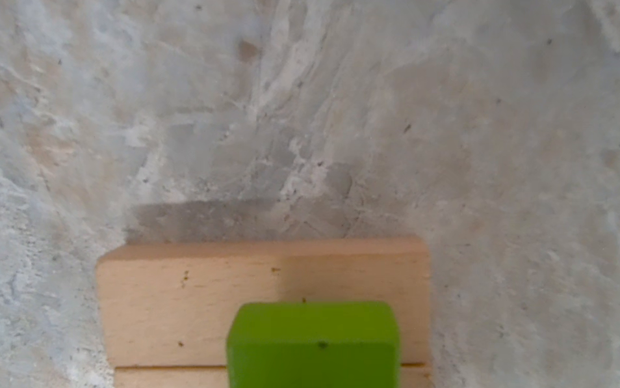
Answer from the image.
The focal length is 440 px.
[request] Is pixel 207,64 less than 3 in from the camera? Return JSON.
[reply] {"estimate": false}
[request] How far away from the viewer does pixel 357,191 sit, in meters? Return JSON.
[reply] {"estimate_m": 0.107}
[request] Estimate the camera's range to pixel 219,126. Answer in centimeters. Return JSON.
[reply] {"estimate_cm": 10.8}
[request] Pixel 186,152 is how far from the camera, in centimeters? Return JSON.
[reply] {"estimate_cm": 10.9}
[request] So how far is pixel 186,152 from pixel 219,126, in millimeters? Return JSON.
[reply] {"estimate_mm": 10}
